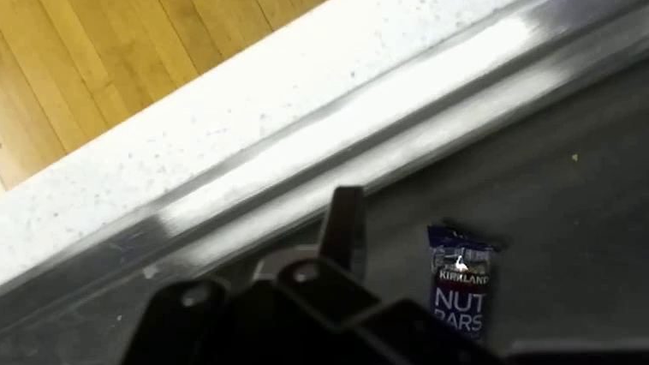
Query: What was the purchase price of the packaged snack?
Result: The photo cannot show that
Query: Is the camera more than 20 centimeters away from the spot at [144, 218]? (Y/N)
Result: Y.
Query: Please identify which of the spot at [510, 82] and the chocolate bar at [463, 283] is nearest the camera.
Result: spot at [510, 82]
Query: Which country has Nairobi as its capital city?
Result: Nairobi is the capital city of Kenya.
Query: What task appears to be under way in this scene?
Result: A gripper appears to be positioned near a packaged snack, possibly in order to pick it up.
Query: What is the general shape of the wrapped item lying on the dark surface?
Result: Roughly rectangular
